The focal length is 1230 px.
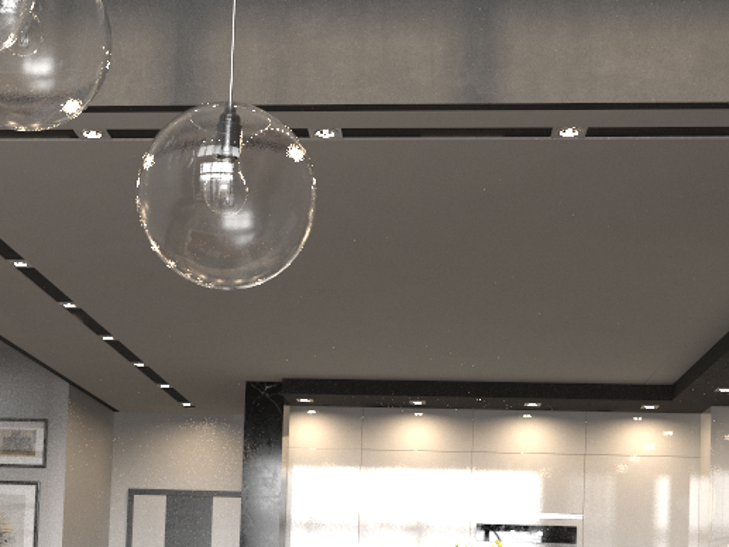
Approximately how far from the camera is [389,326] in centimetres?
648

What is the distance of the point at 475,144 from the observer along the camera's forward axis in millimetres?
4065

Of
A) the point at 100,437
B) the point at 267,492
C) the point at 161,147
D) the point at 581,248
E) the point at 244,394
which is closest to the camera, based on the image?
the point at 161,147

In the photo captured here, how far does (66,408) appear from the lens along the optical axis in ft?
27.3

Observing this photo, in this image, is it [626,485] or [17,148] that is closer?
[17,148]

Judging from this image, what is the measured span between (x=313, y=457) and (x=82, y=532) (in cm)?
179

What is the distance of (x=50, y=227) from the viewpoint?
4997 mm

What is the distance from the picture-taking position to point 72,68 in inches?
67.2

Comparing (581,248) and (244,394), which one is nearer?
(581,248)

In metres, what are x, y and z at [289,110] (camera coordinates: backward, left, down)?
(-3.84, 0.22, -0.47)

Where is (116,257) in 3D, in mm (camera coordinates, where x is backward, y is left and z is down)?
(-5376, 1059, -68)

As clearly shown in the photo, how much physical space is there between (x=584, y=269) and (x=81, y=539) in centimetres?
467

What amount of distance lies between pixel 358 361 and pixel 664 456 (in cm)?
224

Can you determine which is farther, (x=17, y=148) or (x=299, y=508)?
(x=299, y=508)

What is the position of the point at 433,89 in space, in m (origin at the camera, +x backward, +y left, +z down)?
(-3.78, -0.20, -0.51)

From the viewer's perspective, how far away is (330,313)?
6.25m

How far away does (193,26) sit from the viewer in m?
3.88

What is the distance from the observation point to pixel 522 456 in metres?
8.18

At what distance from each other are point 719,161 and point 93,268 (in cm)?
273

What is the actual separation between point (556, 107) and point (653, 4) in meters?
0.39

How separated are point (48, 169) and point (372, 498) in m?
4.37

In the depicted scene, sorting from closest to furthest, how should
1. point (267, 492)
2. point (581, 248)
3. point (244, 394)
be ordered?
point (581, 248) < point (267, 492) < point (244, 394)

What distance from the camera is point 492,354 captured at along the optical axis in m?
7.08
